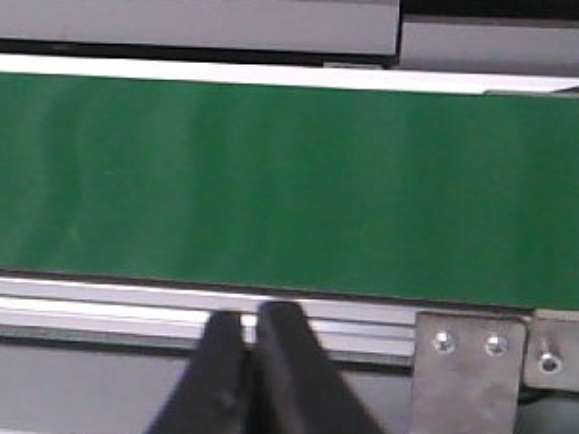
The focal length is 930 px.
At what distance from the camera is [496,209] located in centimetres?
34.6

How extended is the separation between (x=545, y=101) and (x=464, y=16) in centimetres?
19.3

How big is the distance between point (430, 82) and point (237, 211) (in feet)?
0.95

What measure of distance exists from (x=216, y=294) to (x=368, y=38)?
0.34 metres

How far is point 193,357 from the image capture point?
0.10 meters

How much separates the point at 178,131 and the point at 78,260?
0.09 meters

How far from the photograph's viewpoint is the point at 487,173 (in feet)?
1.21

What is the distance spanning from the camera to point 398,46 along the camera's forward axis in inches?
24.05

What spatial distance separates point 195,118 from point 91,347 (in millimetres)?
105

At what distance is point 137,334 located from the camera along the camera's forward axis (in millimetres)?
317

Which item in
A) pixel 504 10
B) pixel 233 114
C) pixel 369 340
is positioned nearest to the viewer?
pixel 369 340

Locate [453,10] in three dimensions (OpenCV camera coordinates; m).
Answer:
(0.105, -0.132, 0.594)

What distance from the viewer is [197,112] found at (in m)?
0.41

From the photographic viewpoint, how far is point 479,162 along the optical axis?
1.228ft

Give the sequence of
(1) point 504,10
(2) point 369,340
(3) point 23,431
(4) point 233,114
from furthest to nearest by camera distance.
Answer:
(1) point 504,10, (4) point 233,114, (3) point 23,431, (2) point 369,340

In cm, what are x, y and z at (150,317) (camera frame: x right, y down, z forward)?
(-4.6, 3.3, 31.1)

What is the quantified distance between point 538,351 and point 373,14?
0.34 m

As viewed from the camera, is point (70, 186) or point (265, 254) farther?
point (70, 186)

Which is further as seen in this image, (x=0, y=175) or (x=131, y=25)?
(x=131, y=25)

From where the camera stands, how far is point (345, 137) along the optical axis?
38.9 centimetres

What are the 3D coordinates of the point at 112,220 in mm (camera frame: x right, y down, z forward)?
(-64, 1, 336)

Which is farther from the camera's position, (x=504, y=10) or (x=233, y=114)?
(x=504, y=10)

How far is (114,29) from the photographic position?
0.62 metres
